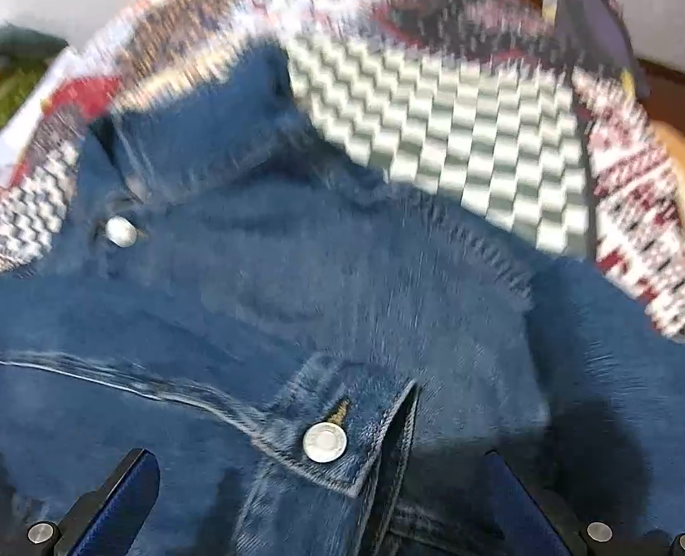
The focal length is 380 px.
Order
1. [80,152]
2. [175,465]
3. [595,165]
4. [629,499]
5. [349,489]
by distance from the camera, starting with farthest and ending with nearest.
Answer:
[80,152] > [595,165] > [175,465] > [349,489] > [629,499]

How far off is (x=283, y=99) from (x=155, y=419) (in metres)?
0.19

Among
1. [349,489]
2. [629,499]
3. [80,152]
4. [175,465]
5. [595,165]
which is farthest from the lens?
[80,152]

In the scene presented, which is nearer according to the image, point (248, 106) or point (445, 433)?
point (445, 433)

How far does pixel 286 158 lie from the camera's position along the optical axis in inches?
7.99

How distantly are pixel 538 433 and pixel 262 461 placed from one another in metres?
0.12

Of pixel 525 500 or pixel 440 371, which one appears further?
pixel 440 371

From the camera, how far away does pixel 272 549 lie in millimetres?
123

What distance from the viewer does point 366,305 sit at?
6.96 inches

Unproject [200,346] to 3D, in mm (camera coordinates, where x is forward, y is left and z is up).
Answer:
(182, 72, -34)

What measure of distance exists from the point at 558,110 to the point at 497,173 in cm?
9.0

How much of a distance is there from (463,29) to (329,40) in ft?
0.43

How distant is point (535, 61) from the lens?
0.26 metres

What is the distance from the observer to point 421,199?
19.2 centimetres

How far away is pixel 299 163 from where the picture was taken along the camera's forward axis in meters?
0.21

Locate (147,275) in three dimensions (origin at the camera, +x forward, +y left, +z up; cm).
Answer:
(20.4, 11.3, 0.5)

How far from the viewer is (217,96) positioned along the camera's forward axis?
0.687 ft

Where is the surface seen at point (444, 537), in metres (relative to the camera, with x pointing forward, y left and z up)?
(0.125, -0.044, -0.103)

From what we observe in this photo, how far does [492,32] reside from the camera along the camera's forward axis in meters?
0.29

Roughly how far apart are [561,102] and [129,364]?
33.9 cm

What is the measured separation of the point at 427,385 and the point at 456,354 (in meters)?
0.02

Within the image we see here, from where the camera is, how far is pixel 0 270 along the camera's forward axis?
305 mm

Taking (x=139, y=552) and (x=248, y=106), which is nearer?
(x=139, y=552)
